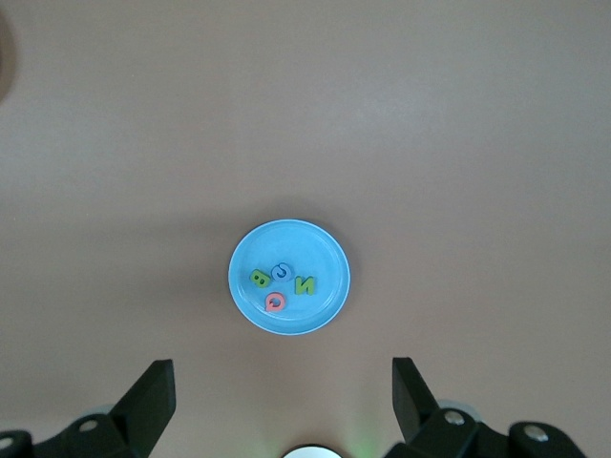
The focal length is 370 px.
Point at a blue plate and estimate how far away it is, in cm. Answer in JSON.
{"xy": [289, 271], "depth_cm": 61.6}
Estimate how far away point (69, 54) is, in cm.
56.6
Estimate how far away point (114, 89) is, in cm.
57.4
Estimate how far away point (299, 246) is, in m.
0.611
